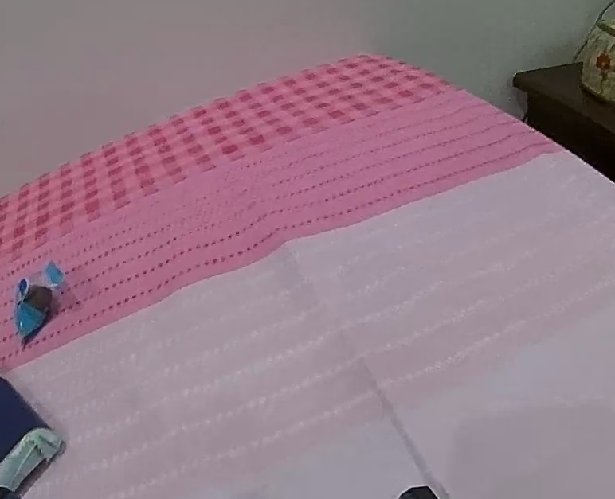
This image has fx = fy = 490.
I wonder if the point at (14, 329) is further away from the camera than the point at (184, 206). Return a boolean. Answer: False
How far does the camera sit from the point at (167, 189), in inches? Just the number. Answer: 15.4
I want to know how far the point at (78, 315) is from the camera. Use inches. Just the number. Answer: 11.4
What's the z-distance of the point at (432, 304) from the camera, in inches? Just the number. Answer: 9.8
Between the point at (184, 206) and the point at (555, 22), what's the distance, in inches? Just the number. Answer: 25.6
